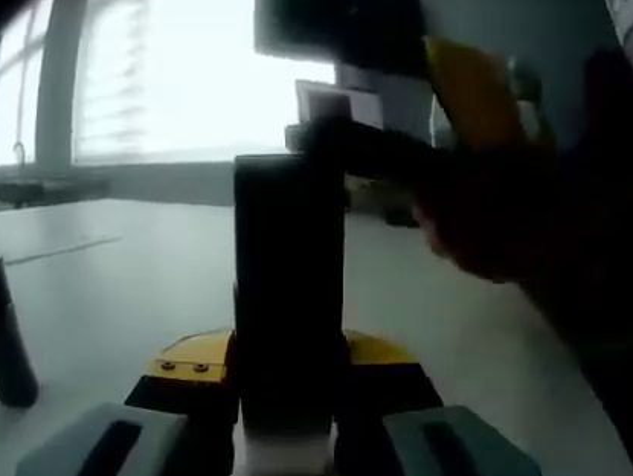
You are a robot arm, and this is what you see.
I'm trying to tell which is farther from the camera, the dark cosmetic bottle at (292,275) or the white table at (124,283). That's the white table.
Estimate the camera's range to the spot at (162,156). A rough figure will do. It's about 5 feet away.
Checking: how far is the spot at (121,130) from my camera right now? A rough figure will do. Approximately 5 feet.
